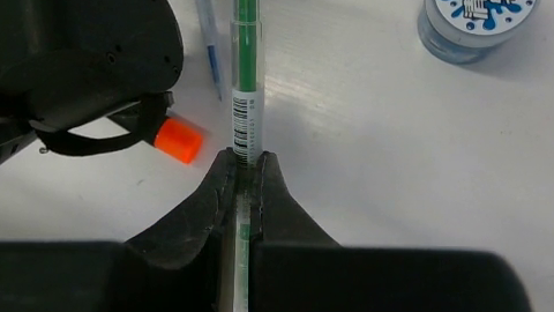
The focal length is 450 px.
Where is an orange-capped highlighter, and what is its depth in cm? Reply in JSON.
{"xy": [180, 141], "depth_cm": 35.7}
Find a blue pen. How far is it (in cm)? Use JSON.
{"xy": [206, 14], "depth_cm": 37.5}
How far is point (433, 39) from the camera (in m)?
0.308
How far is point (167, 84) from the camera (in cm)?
17.3
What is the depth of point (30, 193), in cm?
39.9
